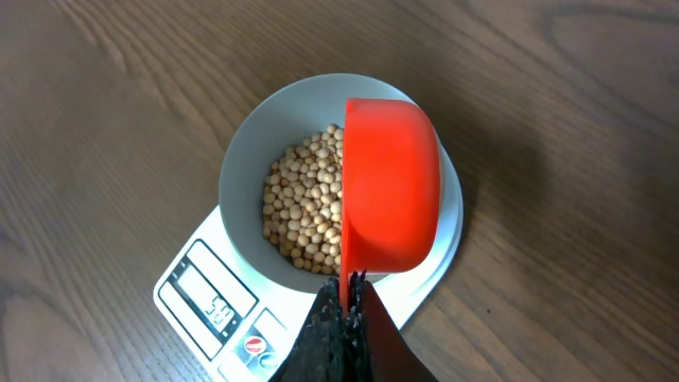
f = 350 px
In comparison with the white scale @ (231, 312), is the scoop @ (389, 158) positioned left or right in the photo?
right
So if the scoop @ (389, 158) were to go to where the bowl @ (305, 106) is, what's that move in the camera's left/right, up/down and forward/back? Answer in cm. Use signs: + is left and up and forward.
(3.4, 4.1, 11.0)
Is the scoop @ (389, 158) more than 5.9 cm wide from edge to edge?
no
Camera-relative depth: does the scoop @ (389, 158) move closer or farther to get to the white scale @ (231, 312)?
farther
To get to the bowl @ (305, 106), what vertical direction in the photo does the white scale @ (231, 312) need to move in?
up
